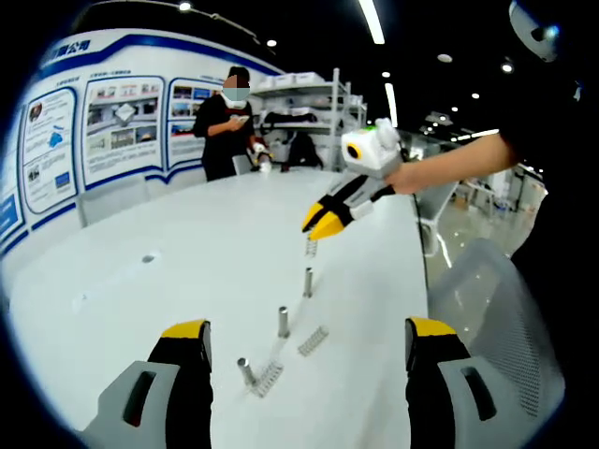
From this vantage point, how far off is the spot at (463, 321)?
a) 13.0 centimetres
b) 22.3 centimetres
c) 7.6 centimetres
b)
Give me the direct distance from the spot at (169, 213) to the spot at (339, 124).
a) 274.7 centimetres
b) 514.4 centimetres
a)
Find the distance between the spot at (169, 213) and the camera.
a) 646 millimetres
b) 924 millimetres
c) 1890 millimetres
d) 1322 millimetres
a)
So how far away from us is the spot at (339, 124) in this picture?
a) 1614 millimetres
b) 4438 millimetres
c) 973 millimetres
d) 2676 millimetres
d)
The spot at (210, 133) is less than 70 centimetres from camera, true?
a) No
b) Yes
a)
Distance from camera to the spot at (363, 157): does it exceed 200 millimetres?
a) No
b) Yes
b)
